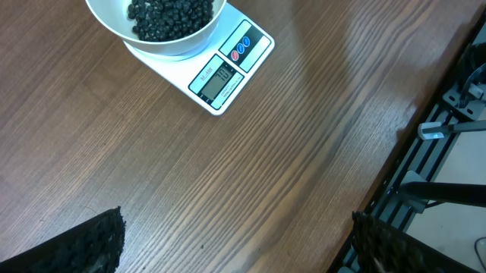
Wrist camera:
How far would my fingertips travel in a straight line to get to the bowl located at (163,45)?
About 0.245 m.
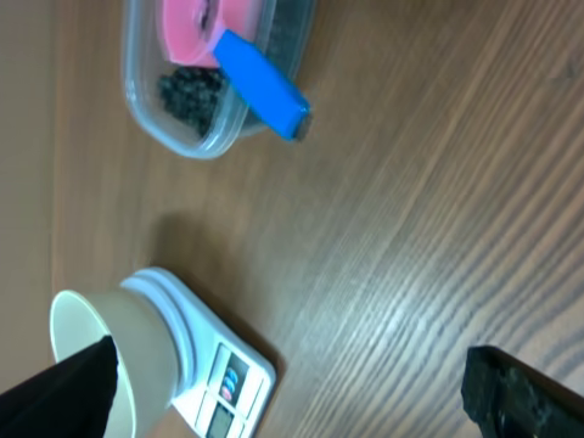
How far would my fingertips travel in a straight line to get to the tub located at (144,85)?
About 0.268 m.
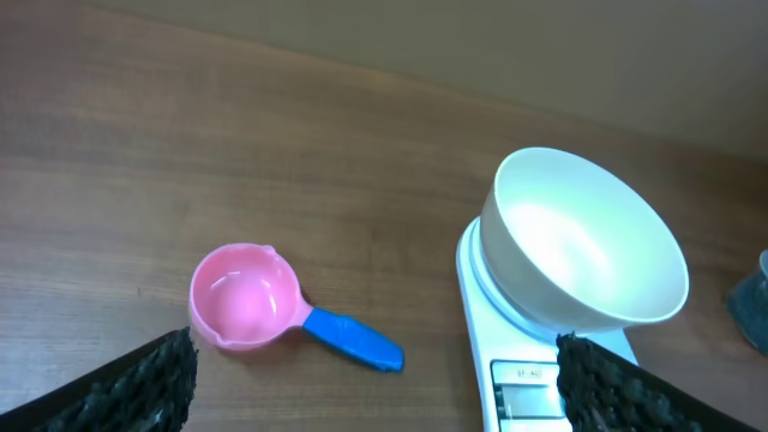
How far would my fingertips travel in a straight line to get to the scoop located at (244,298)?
About 0.221 m.
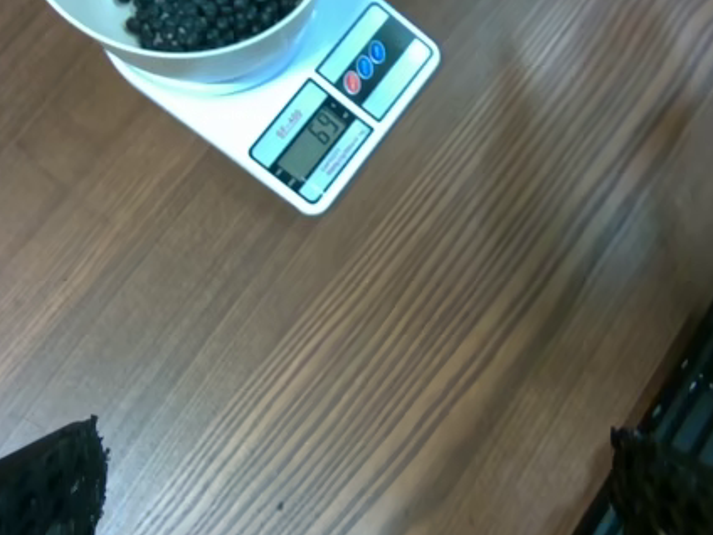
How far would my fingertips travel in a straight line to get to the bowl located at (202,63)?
About 0.248 m.
